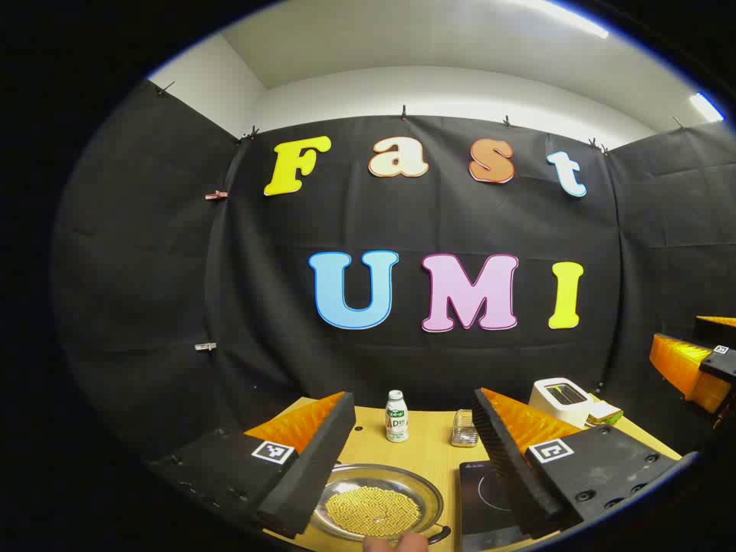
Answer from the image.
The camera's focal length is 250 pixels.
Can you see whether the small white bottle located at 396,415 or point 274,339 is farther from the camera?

point 274,339

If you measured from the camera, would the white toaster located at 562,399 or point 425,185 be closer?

white toaster located at 562,399

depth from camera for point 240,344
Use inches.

37.5

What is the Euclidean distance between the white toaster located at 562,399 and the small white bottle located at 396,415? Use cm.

45.3

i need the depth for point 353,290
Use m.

0.906

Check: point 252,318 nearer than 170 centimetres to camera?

yes

